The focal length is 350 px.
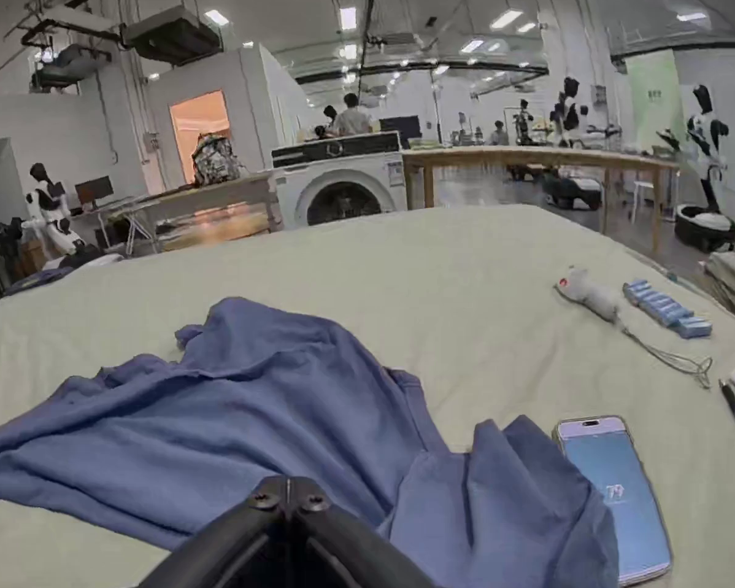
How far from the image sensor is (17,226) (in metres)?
2.85

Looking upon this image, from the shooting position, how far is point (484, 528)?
18.9 centimetres

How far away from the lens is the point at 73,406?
12.41 inches

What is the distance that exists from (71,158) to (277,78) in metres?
4.19

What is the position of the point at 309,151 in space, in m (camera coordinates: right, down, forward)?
(-0.237, -0.644, 1.488)

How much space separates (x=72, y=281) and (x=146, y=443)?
1.01 metres

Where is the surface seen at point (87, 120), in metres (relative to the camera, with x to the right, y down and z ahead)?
(-4.707, -3.317, 4.333)

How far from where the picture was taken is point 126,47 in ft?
13.22

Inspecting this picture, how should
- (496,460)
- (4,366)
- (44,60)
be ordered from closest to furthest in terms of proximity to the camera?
1. (496,460)
2. (4,366)
3. (44,60)

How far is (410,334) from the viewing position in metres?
0.44

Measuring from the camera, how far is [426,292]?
546 mm

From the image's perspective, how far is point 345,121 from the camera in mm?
5193

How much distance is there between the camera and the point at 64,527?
17.0 cm

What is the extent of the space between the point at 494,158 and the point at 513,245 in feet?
3.35

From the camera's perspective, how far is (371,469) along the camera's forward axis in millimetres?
241

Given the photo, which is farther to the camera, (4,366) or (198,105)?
(198,105)

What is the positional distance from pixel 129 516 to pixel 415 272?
1.818ft

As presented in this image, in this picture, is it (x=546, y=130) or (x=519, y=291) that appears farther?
(x=546, y=130)

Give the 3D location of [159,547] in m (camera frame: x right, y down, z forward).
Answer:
(-0.143, 0.187, 0.177)

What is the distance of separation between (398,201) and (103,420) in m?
1.49

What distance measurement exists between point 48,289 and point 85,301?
1.333 ft

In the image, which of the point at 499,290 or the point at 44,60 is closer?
the point at 499,290

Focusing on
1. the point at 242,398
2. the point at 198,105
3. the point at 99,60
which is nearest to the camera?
the point at 242,398
